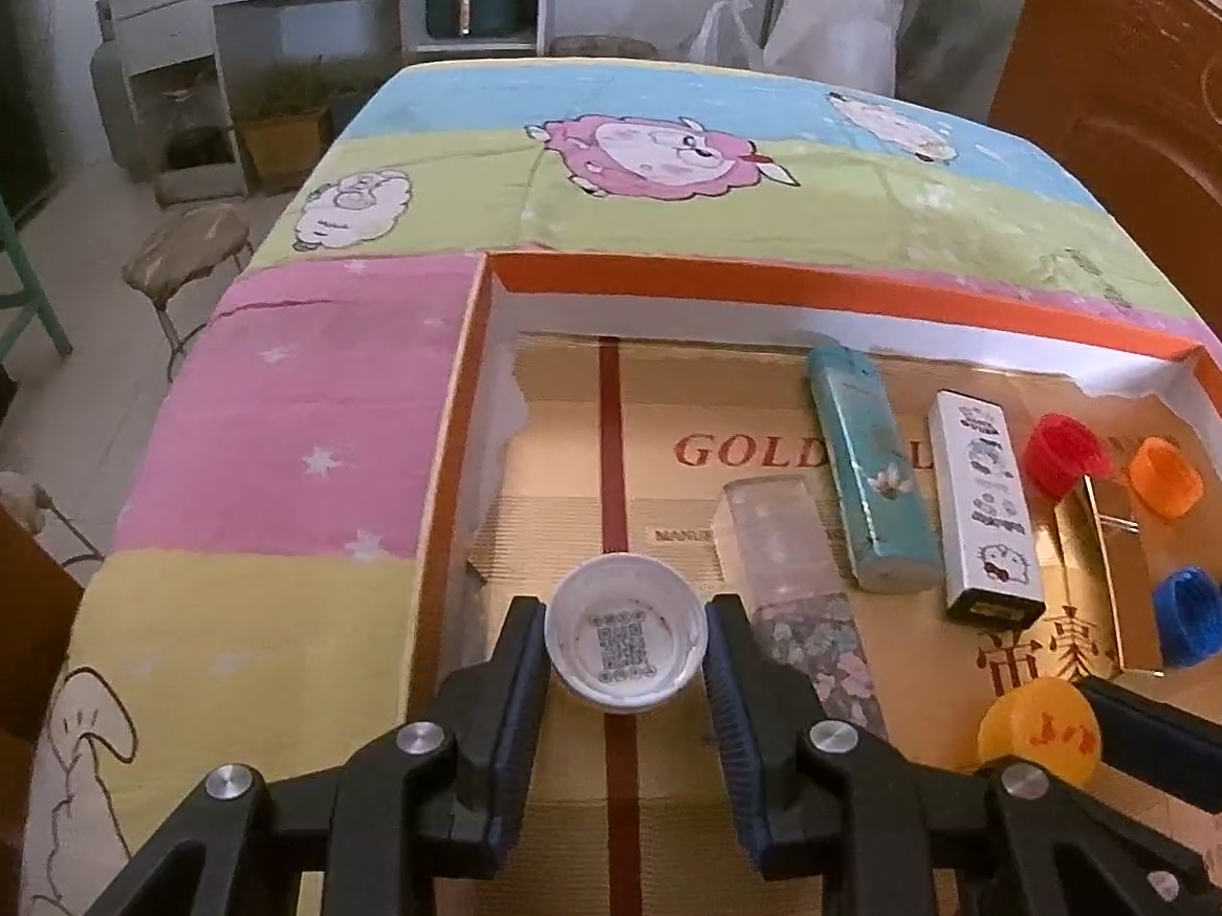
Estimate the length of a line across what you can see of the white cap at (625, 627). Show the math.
True size: about 3.0 cm
Endpoints: (625, 553), (625, 712)
Size in the image = 712 - 553 = 159 px
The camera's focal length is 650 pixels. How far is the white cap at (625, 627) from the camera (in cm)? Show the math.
Distance from the camera = focal length * true size / size in the image = 650 * 3.0 / 159 = 12.3 cm
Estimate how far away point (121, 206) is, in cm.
144.6
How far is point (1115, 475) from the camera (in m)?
0.182
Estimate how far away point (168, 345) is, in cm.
108.8
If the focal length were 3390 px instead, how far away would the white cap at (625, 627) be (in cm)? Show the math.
Distance from the camera = focal length * true size / size in the image = 3390 * 3.0 / 159 = 64.0 cm
